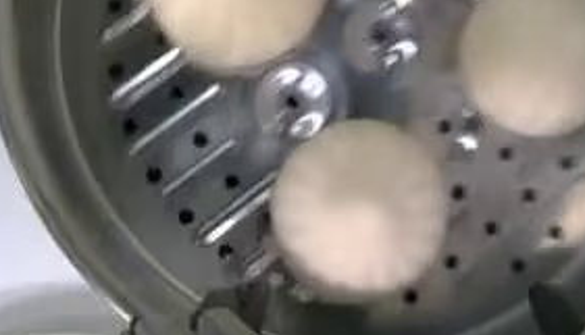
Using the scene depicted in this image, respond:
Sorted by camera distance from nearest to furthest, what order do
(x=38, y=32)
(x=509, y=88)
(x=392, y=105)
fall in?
1. (x=38, y=32)
2. (x=509, y=88)
3. (x=392, y=105)

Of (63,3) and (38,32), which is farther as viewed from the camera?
(63,3)

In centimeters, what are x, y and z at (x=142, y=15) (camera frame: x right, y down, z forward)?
(-6.4, -6.6, 30.6)

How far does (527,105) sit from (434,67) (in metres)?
0.050

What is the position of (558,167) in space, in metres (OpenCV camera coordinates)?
(0.126, 0.000, 0.315)

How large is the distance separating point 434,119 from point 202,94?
0.106 meters

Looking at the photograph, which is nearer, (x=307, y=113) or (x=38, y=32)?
(x=38, y=32)

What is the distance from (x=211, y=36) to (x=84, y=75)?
0.058 m

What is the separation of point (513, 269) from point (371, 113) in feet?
0.325

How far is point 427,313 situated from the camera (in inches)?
12.20

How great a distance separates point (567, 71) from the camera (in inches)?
11.06

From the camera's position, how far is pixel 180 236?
30.6 cm

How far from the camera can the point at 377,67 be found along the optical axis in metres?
0.317

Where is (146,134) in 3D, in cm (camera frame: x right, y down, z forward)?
(-6.2, -1.5, 30.7)

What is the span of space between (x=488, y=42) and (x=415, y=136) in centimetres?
5.4

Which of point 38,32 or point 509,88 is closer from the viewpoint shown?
point 38,32

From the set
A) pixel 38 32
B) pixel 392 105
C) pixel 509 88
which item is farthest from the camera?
pixel 392 105

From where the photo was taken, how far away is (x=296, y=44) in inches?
11.75

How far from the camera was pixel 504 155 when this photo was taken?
31.9cm

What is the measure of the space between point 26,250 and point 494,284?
0.287 meters

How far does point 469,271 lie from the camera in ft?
1.032

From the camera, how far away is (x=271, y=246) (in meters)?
0.311

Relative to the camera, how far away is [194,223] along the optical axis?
0.309 meters
